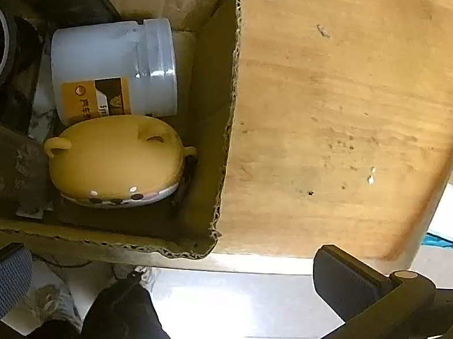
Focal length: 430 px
> Which of the image's two halves, left or right, should you print if you want the white plastic jar in the print? Answer in JSON.
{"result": "left"}
> Is it true that the tan animal-shaped case @ (x=116, y=159) is anywhere but the right half of the image? Answer in JSON.
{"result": "yes"}
